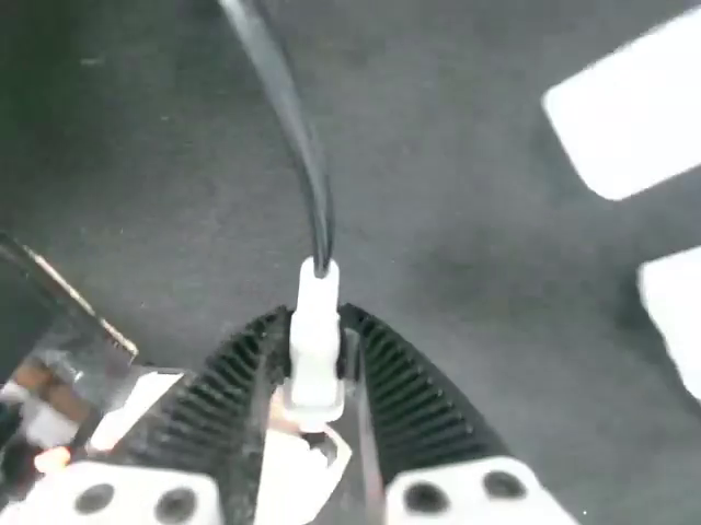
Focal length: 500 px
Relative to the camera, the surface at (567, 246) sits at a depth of 16.7 centimeters.
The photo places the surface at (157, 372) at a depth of 22.1 centimeters.
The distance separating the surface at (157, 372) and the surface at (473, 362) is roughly 13.7 centimeters.
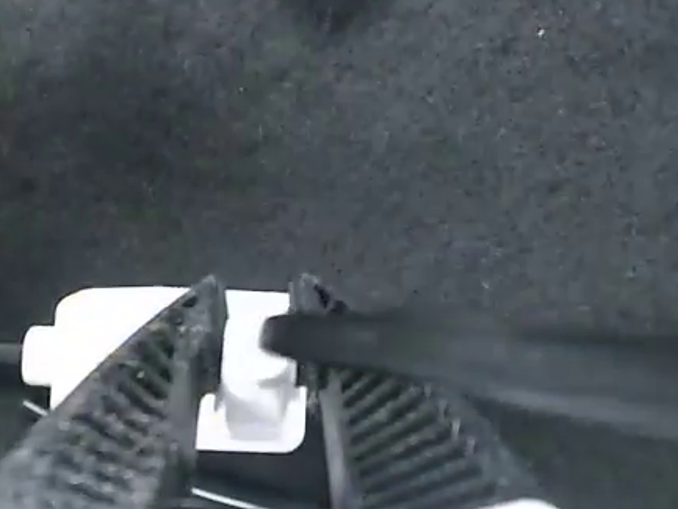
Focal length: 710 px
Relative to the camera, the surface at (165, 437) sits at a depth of 9.3 centimeters.
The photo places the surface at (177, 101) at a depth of 14.3 centimeters.
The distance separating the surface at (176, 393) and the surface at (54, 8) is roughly 8.9 centimeters.
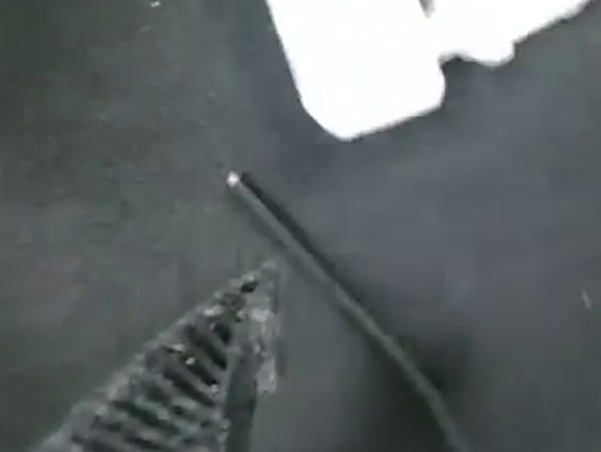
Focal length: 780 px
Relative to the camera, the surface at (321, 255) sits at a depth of 16.8 centimeters.
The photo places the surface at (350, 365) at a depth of 17.7 centimeters.
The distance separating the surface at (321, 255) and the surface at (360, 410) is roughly 3.9 centimeters.
